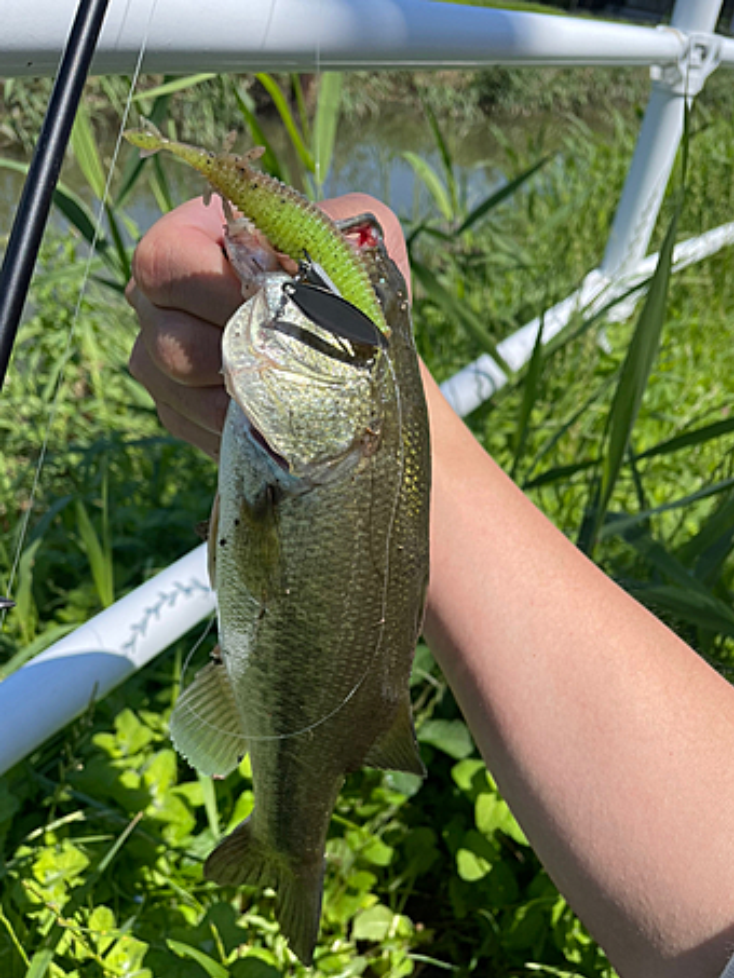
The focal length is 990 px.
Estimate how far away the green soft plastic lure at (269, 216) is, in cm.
24.9
